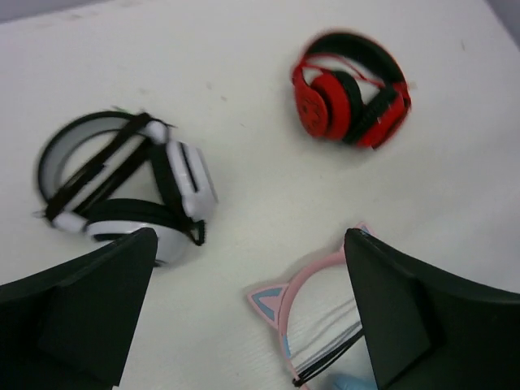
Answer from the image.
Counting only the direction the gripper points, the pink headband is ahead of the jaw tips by 6.0 cm.
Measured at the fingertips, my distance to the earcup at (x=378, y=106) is 29.5 cm.
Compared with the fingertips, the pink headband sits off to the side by 1.7 cm right.
